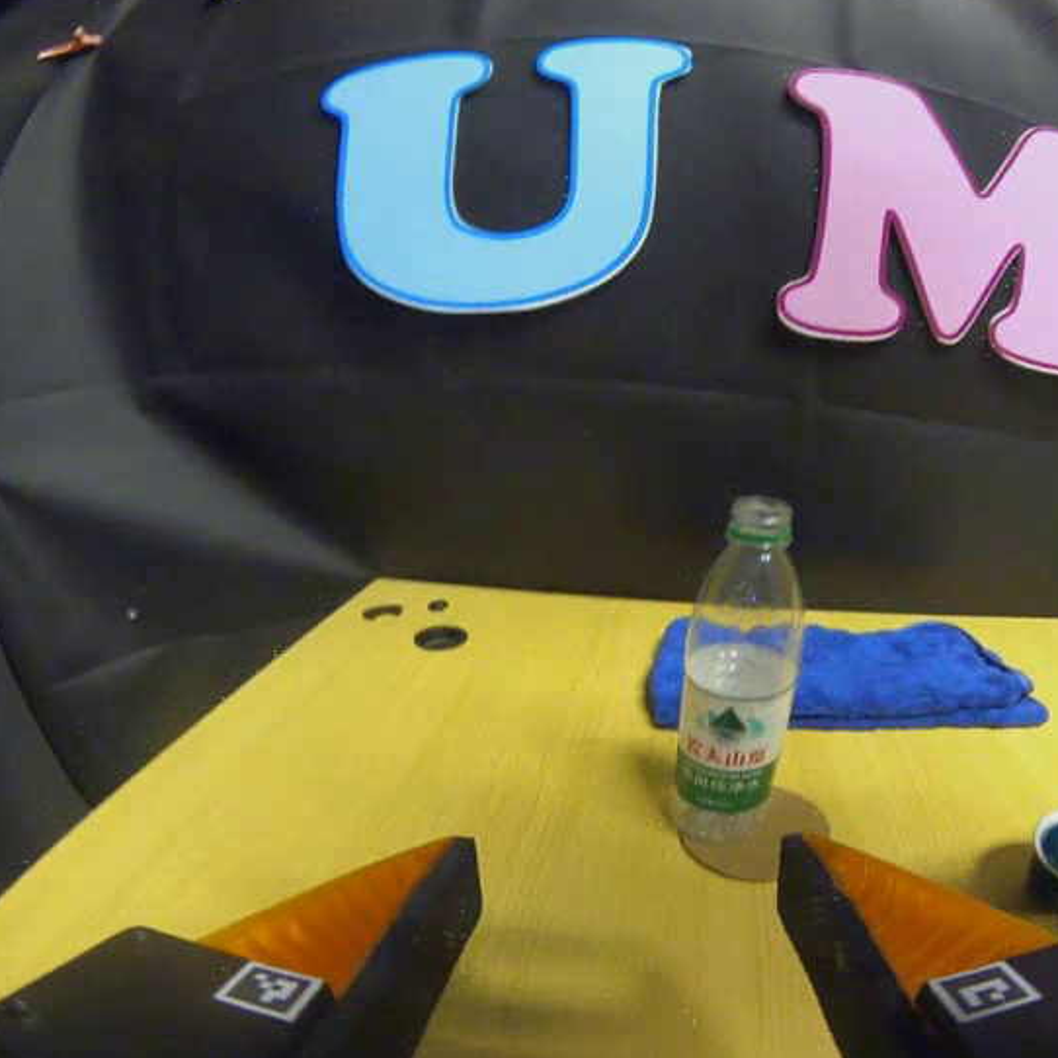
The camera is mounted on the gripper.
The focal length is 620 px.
(1) Please work out how wide the bottle @ 748,611 is.
Solution: about 6.0 centimetres
(2) Camera distance of the bottle @ 748,611?
Solution: about 30.2 centimetres
(3) Any idea how far the coaster @ 732,855 is from the bottle @ 748,611?
Solution: about 18.6 centimetres
(4) How far off is the coaster @ 732,855 from whoever took this picture?
Solution: about 34.1 centimetres
